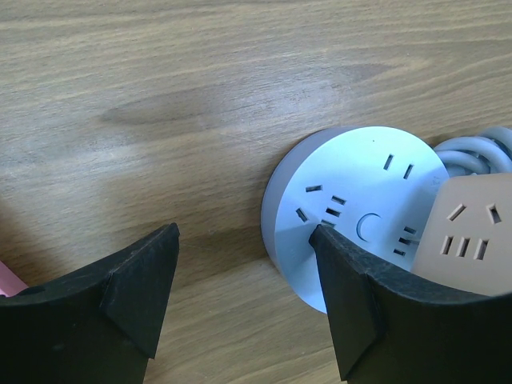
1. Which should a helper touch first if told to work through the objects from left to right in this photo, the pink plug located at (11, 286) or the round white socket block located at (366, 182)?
The pink plug
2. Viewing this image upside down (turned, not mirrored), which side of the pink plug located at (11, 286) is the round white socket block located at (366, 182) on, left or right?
Left
